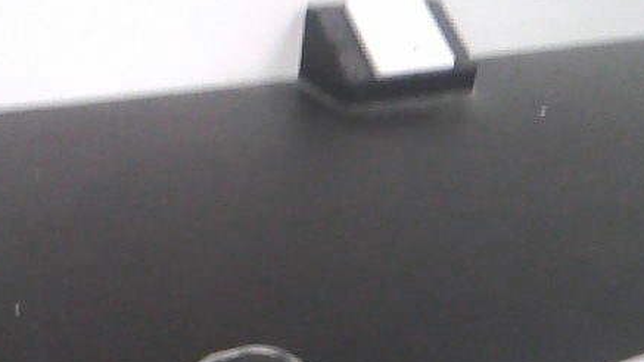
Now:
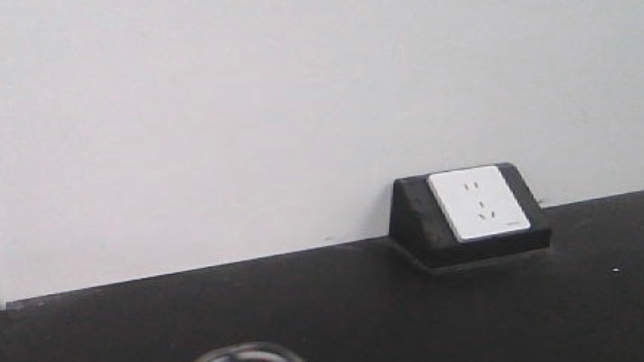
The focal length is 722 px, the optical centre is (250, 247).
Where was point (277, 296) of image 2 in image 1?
[168, 131]
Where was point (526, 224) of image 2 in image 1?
[450, 63]
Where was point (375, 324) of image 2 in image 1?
[282, 159]
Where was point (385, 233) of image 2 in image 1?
[295, 66]
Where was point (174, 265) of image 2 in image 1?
[42, 96]
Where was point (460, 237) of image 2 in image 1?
[379, 73]
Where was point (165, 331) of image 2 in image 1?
[27, 163]
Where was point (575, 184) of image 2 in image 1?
[500, 30]
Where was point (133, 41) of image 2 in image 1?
out of view
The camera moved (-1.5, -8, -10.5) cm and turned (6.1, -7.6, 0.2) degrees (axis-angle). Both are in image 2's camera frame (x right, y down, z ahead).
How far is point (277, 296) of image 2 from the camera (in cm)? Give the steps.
Same point in image 1: (168, 131)
Lens distortion: small
Without the rotation = (168, 131) rotated by (-6.1, 7.6, -0.2) degrees = (264, 210)
Parallax in y = 210 - 296 = -86 px
Pixels from centre = 210 - 247 = -37 px
Depth = (focal length × move down - pixels from centre × move ahead) / parallax = (722 × (-8) - (-37) × (-10.5)) / (-86) = (-5776 - 388.5) / (-86) = -6164.5 / (-86) = 71.7 cm
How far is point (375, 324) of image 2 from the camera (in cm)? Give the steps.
Same point in image 1: (282, 159)
Lens distortion: small
Without the rotation = (282, 159) rotated by (-6.1, 7.6, -0.2) degrees = (378, 235)
Parallax in y = 235 - 324 = -89 px
Pixels from centre = 235 - 247 = -12 px
Depth = (focal length × move down - pixels from centre × move ahead) / parallax = (722 × (-8) - (-12) × (-10.5)) / (-89) = (-5776 - 126) / (-89) = -5902 / (-89) = 66.3 cm
